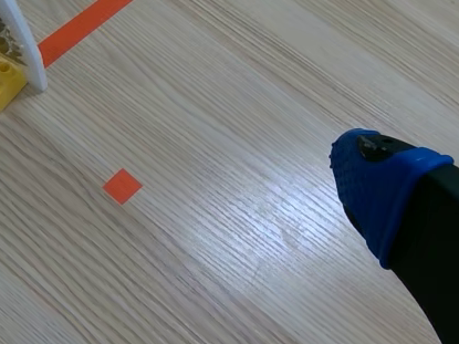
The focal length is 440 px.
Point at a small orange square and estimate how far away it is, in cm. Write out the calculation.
Location: (124, 185)
Edge pixels: (111, 197), (132, 176)
Size in pixels = √((132 − 111)² + (197 − 176)²) = 30 px
Physical size ≈ 2.0 cm
Depth = focal length × physical size ÷ size in pixels = 440 × 2.0 ÷ 30 = 29.3 cm
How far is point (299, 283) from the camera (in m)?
0.30
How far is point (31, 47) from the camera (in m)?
0.28
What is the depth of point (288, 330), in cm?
28.7
